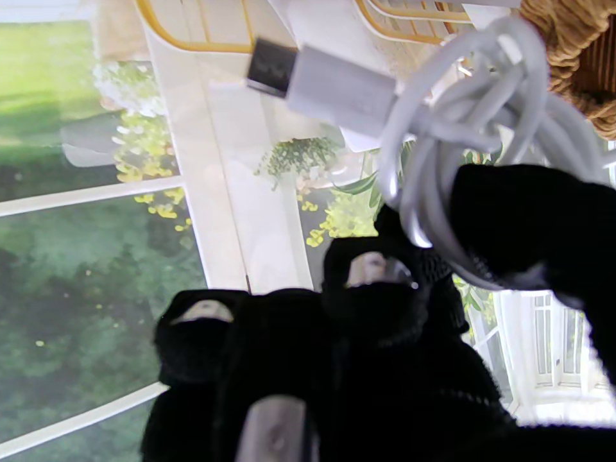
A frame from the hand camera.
When point (612,109) and point (35,368) are compared by camera distance, the farther is point (35,368).
The distance separating point (35,368) and point (239,165) is roughly 28.5 cm.
The camera is separated from point (239,165) by 43.7 cm.
From point (24,68) to point (566,377) it is 112.5 cm.
Looking through the camera, point (566,377) is about 79.8 cm away.
